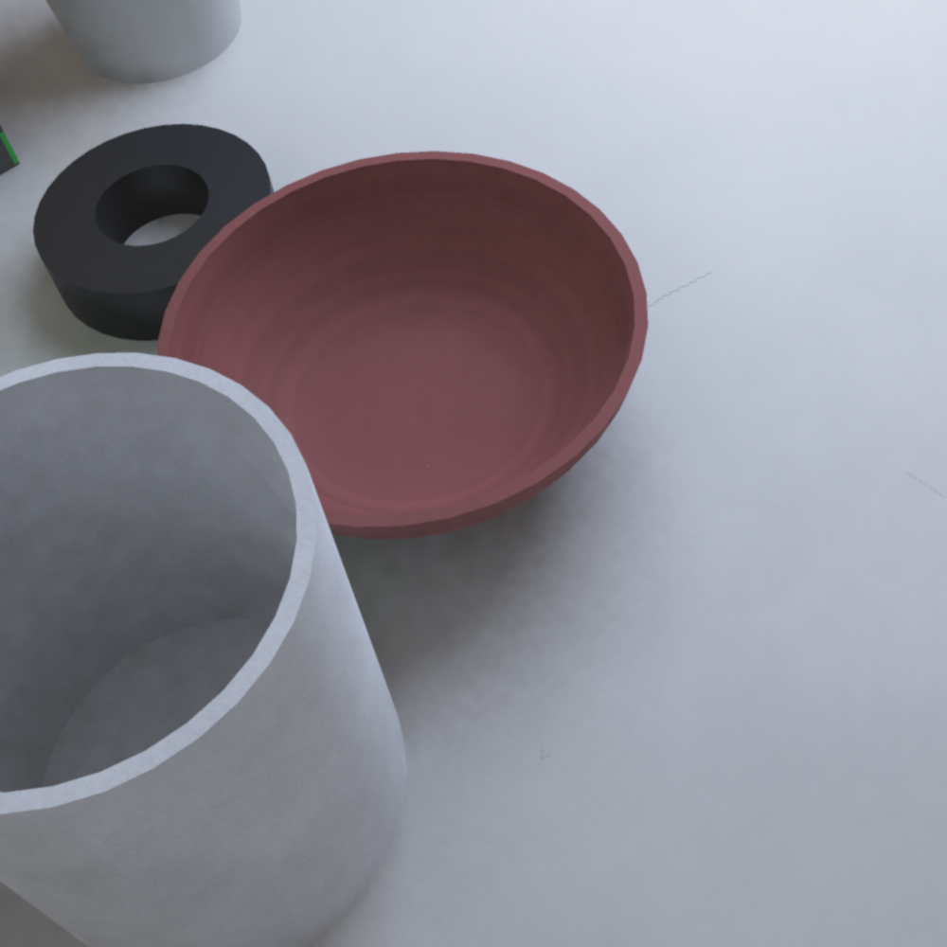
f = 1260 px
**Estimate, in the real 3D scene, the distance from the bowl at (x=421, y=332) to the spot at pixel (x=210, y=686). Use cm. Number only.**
10.9

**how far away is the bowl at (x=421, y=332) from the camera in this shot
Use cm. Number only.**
33.0

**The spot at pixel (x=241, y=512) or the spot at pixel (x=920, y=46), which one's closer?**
spot at pixel (x=241, y=512)

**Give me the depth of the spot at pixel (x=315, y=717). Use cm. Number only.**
19.9

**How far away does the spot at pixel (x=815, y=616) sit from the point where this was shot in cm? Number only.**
27.7

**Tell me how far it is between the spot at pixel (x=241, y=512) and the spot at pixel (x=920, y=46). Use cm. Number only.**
26.5

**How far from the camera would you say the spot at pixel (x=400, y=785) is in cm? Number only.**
25.8

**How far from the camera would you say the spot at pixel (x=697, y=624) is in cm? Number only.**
27.8

